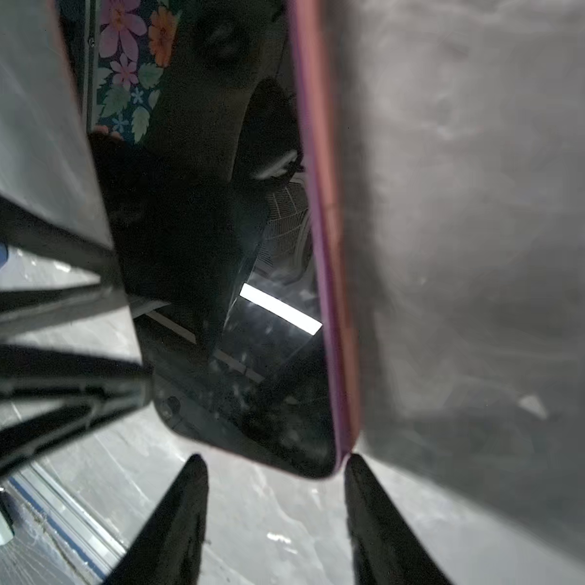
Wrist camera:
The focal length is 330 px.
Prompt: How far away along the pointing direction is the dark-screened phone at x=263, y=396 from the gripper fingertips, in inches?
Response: About 0.8 inches along the axis.

